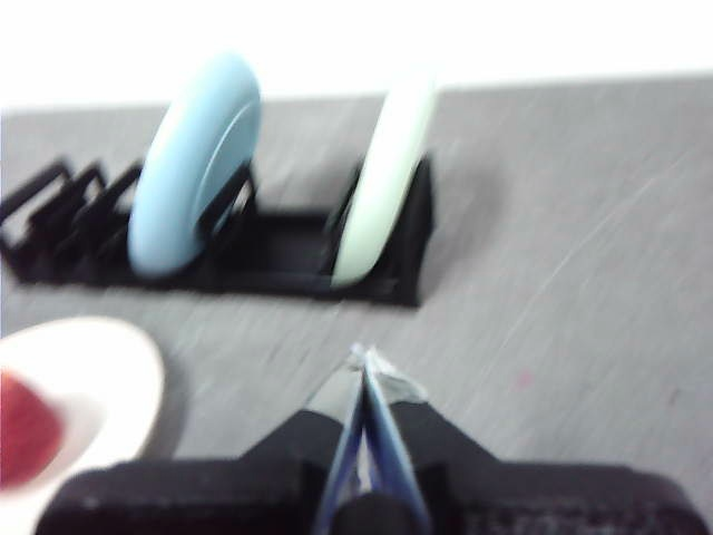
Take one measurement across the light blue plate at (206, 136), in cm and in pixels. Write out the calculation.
Physical span: about 18.9 cm
Opposite edges: (136, 272), (246, 64)
Span in pixels = sqrt((246 - 136)^2 + (272 - 64)^2) = 235 px
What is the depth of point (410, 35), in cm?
72.7
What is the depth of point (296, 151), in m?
0.655
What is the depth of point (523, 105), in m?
0.668
